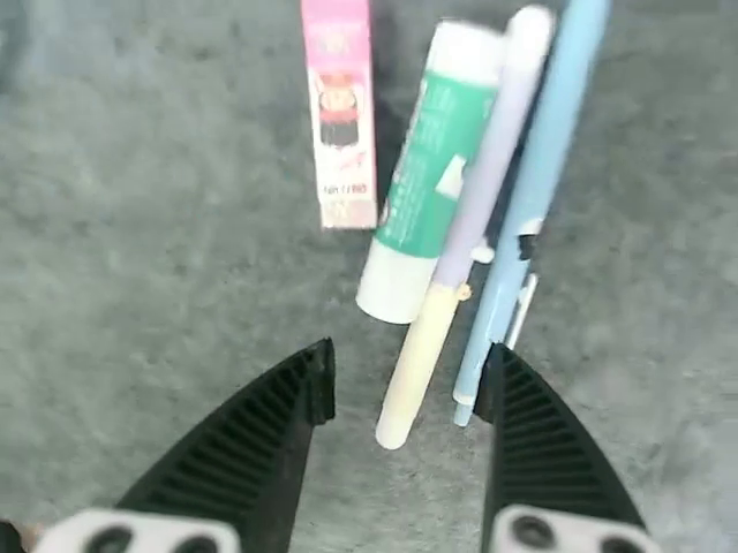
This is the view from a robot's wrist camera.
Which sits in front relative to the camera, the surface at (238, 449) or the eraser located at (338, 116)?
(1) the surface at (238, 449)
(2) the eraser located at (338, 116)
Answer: 1
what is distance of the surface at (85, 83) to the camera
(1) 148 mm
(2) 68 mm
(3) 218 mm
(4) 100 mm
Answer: 1
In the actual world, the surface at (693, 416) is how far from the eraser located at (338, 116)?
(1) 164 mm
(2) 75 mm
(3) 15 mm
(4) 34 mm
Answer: 1
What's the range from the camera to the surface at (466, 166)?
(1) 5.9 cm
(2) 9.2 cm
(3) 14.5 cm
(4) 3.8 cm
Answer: 3
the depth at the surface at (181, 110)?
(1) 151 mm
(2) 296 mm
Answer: 1
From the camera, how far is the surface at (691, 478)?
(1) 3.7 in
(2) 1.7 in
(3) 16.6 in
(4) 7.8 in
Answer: 4
